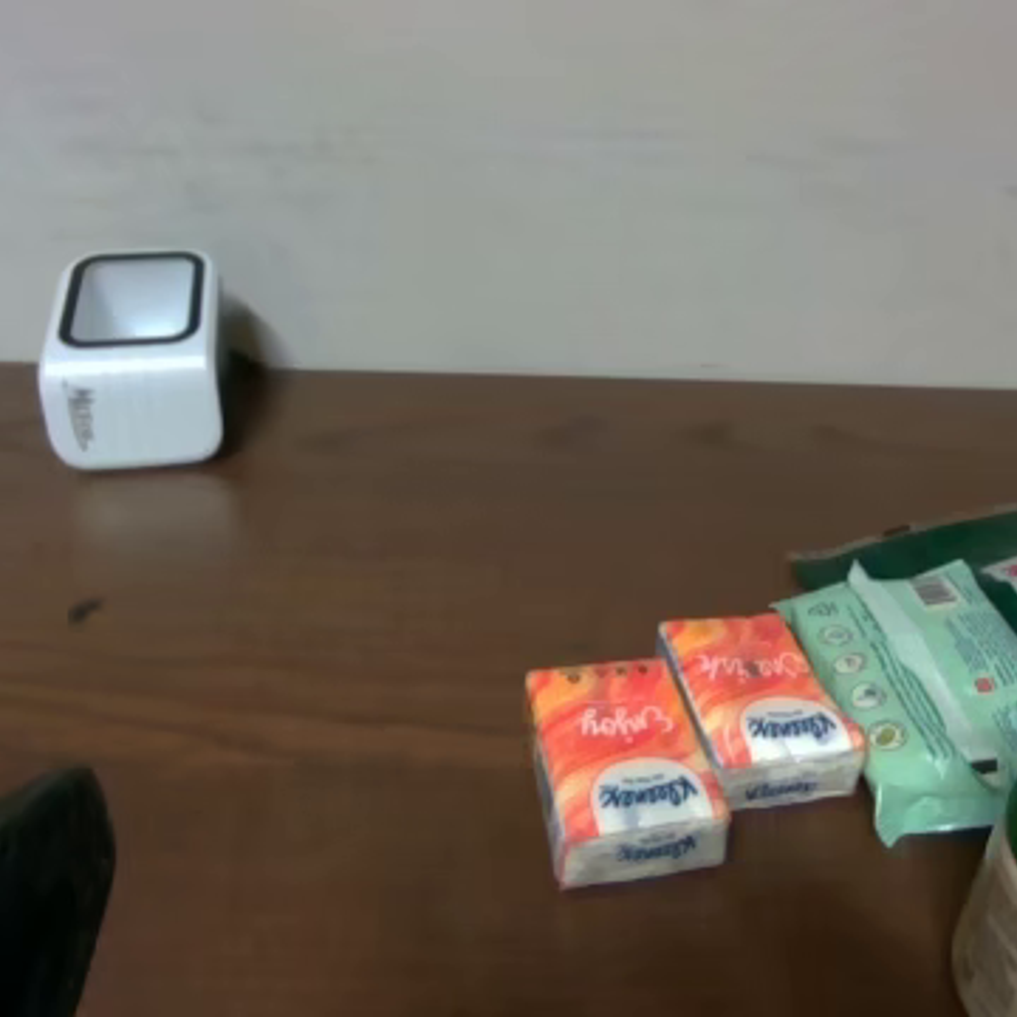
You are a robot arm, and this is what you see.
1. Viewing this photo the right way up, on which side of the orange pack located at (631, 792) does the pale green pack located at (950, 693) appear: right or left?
right
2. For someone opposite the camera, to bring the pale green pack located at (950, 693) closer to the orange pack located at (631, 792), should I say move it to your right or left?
right
